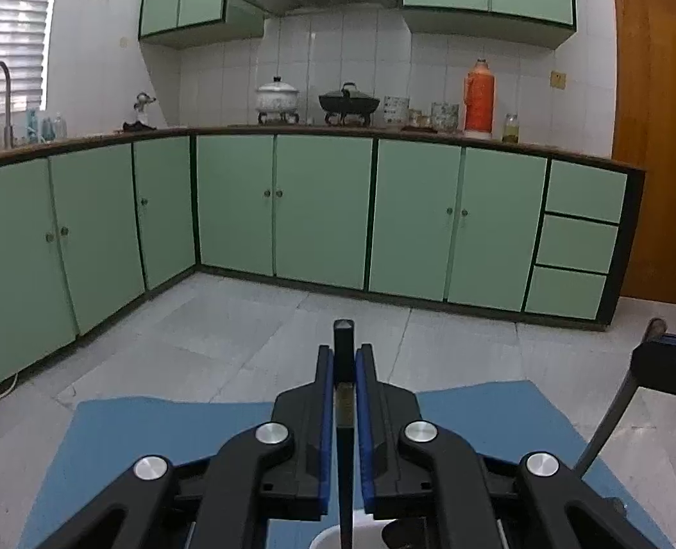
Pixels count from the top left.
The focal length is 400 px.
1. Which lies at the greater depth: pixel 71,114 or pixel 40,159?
pixel 71,114
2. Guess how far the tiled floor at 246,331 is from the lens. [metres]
1.6
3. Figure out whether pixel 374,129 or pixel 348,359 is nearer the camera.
pixel 348,359
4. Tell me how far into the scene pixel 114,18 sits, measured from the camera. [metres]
1.6
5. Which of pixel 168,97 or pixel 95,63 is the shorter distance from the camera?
pixel 95,63
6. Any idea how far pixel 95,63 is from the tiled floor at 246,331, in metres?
1.7
